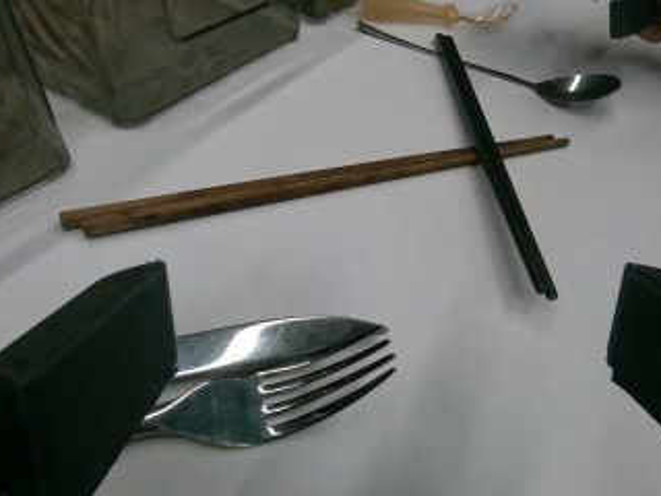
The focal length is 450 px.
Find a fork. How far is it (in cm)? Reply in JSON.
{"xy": [230, 412], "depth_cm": 13.4}
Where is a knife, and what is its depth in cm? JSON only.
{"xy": [234, 350], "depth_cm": 14.7}
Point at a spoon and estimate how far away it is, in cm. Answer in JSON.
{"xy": [577, 87], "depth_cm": 28.9}
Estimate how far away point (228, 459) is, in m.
0.128
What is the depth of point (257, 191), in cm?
19.5
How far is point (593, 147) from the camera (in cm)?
26.6
